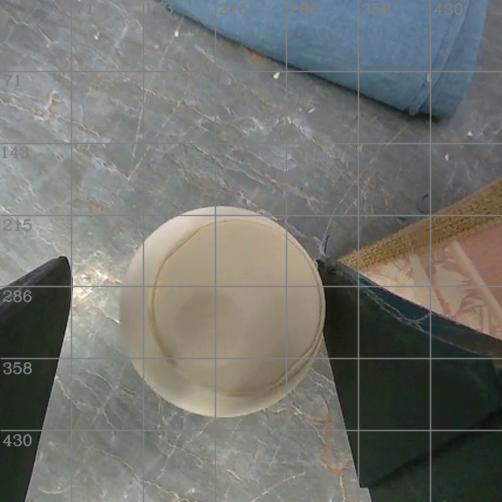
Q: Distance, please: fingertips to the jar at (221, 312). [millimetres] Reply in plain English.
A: The gap from the gripper tips to the jar at (221, 312) is around 32 mm.
